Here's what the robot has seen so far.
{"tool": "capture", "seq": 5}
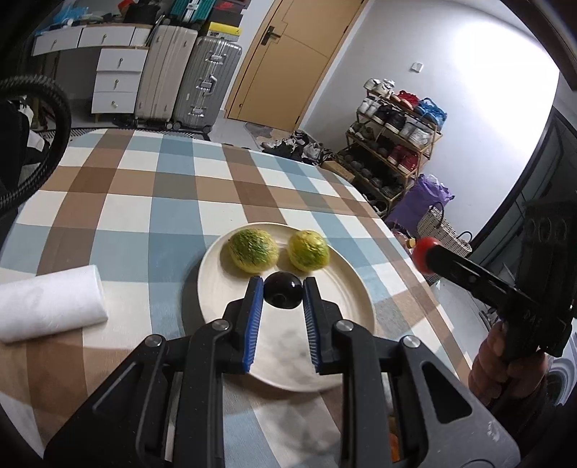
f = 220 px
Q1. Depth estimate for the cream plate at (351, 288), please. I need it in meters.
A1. About 0.29 m

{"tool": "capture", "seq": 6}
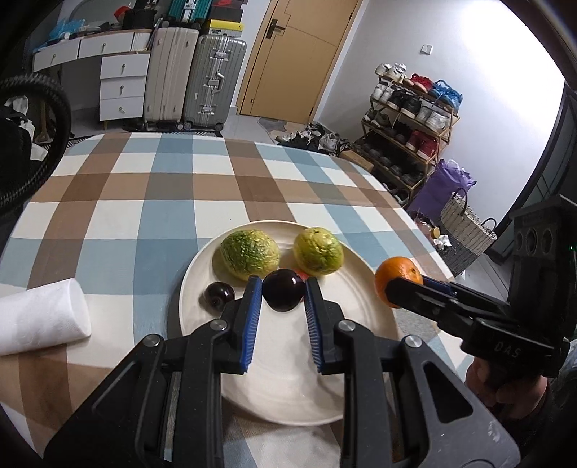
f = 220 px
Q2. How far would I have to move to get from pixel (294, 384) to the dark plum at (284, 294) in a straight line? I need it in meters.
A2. About 0.11 m

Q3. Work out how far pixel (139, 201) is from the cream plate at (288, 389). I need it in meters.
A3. About 0.28 m

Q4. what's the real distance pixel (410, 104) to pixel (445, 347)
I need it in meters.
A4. About 1.74 m

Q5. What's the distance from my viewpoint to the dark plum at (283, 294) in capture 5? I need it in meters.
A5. About 0.12 m

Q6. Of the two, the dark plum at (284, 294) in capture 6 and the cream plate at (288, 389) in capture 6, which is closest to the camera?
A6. The dark plum

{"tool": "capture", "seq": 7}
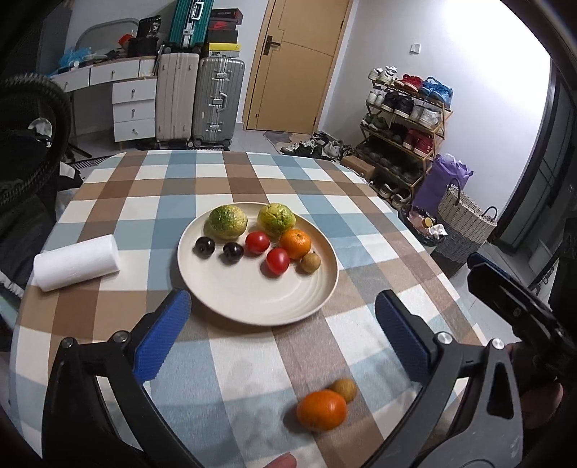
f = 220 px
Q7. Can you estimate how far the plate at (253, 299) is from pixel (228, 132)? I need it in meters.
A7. About 1.76 m

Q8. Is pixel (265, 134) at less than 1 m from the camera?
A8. No

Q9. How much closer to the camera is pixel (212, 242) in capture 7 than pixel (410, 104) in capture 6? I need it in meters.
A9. 1.03 m

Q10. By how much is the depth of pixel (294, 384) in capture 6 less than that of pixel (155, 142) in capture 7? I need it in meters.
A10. 1.43 m

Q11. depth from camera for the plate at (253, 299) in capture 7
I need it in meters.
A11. About 0.26 m

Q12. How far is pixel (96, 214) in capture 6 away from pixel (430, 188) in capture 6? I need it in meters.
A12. About 1.71 m

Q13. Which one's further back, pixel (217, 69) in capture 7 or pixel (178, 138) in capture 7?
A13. Pixel (178, 138) in capture 7

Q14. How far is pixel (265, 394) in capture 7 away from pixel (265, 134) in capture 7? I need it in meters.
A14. About 2.48 m

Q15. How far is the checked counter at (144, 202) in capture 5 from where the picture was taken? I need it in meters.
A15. About 0.27 m

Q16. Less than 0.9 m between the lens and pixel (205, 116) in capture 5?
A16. No

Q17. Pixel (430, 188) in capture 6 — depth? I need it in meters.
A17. About 1.31 m

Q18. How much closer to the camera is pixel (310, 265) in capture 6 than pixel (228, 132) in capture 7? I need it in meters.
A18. 1.50 m

